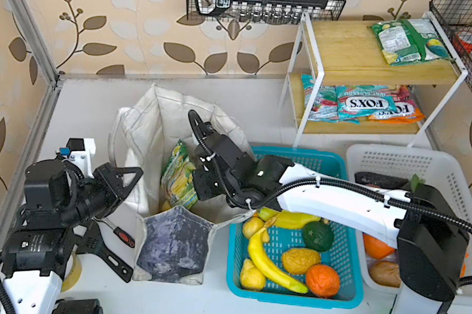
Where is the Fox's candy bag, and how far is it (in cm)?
(359, 104), 88.2 cm
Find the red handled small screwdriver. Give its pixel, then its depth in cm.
(119, 232), 89.0 cm
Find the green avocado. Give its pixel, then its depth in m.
(318, 235), 0.831 m
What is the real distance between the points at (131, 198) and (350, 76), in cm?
49.5
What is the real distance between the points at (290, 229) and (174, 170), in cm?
30.9
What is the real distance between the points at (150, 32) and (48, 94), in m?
0.416
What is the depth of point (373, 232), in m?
0.496
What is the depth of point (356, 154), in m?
0.929
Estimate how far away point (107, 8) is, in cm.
106.5
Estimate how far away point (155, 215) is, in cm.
64.6
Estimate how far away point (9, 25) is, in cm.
105.0
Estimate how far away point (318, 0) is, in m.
0.837
